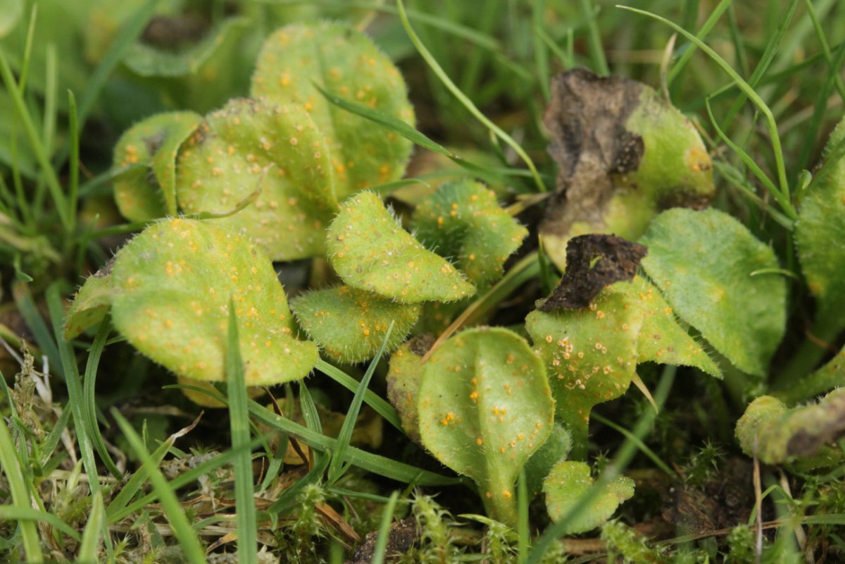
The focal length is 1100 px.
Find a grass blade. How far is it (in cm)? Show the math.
Pixel: (354, 414)
Opposite edges: (329, 482), (391, 321)
Span in pixels = √((391 - 329)² + (482 - 321)²) = 173 px
True span ≈ 1.9 cm
Distance = focal length × true span / span in pixels = 1100 × 1.9 / 173 = 12.1 cm
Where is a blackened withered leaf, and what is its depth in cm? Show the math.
Pixel: (617, 160)
Opposite edges: (562, 268), (648, 87)
Span in pixels = √((648 - 562)² + (268 - 87)²) = 200 px
True span ≈ 2.6 cm
Distance = focal length × true span / span in pixels = 1100 × 2.6 / 200 = 14.3 cm
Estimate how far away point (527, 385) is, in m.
0.12
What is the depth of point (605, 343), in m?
0.12
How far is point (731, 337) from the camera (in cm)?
13.3
